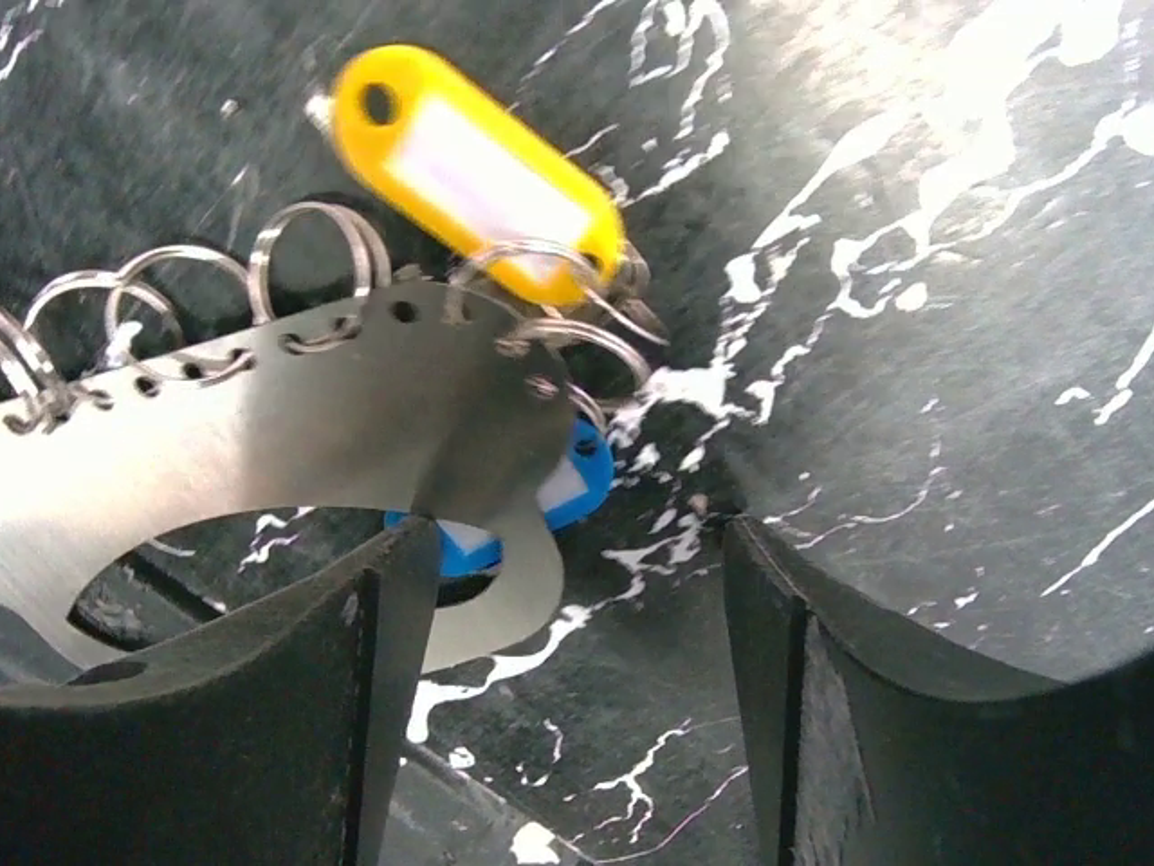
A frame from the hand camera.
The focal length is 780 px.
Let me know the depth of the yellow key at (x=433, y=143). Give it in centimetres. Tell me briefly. Close to 11.7 centimetres.
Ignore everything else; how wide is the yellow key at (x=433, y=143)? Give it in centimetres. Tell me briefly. Close to 2.2 centimetres.
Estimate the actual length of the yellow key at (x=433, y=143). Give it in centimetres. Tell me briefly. 5.0 centimetres or so.
